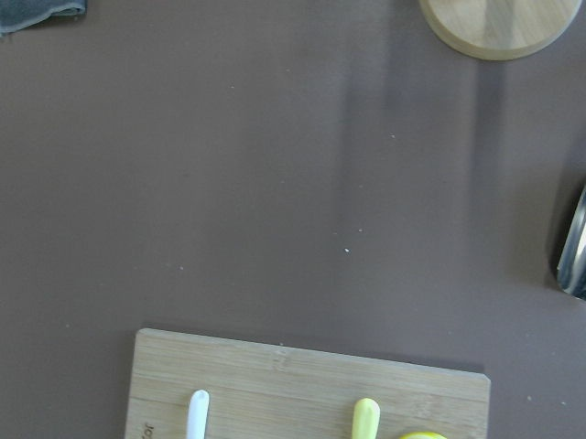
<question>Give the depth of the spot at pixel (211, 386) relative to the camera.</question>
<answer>Roughly 398 mm.</answer>
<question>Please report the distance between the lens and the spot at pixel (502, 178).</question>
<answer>About 393 mm.</answer>
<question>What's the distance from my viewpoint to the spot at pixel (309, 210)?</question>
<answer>That's 414 mm.</answer>
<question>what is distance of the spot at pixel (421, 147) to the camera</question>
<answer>Close to 405 mm.</answer>
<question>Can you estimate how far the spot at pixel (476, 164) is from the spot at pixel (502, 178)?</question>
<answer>I get 27 mm.</answer>
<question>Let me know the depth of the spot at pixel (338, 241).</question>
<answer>409 mm or so.</answer>
